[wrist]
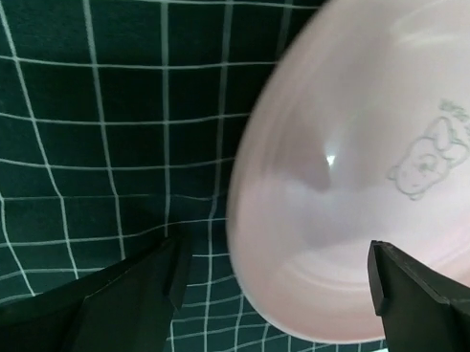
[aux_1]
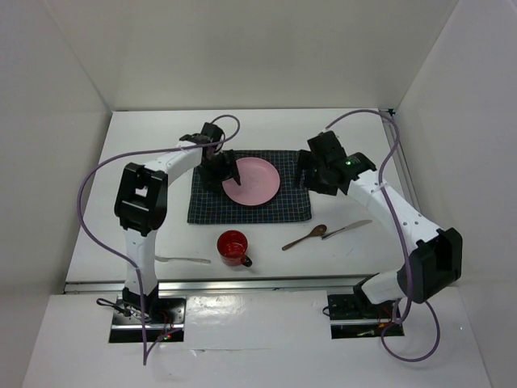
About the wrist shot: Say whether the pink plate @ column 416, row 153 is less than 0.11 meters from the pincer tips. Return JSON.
{"answer": true}
